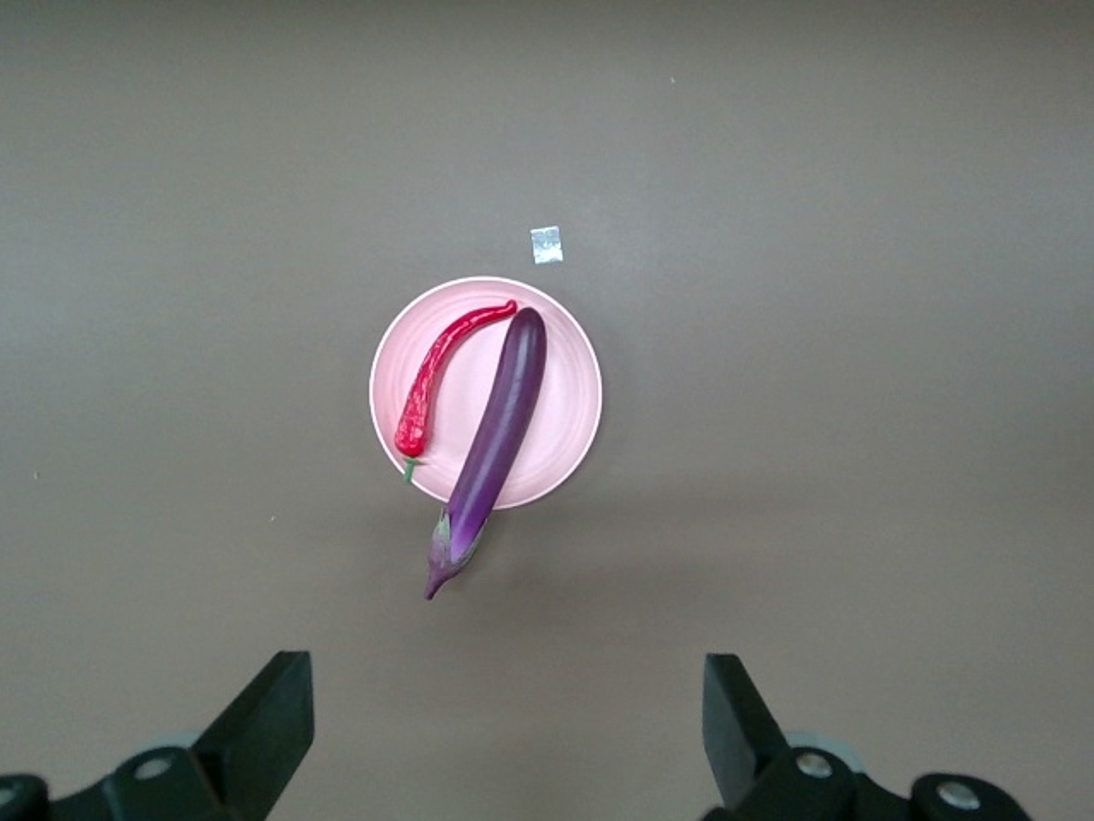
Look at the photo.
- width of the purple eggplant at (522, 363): 3.5 centimetres
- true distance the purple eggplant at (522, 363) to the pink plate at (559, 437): 7.5 centimetres
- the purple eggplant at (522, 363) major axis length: 23.3 centimetres
